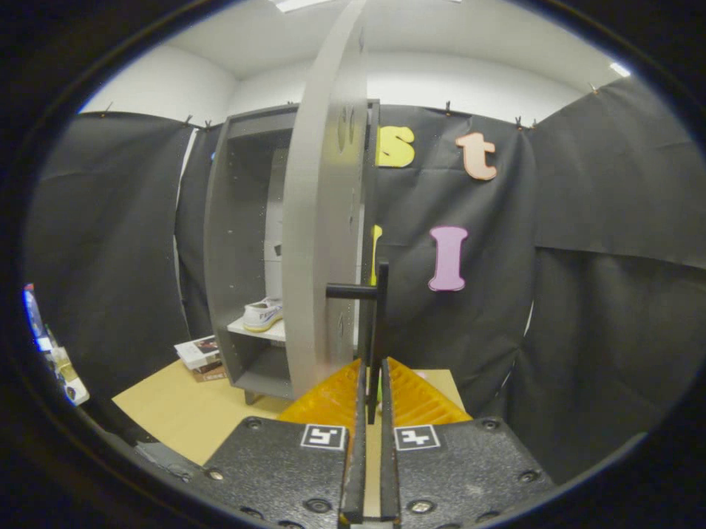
The distance between the lens and the point at (425, 354) is 46 cm.
The distance separating the point at (393, 210) and the point at (425, 354) is roughly 35 cm.
From where the picture was taken, the point at (393, 210) is about 44 cm away.
Relative to the camera, the point at (416, 231) sits at a depth of 44 cm.
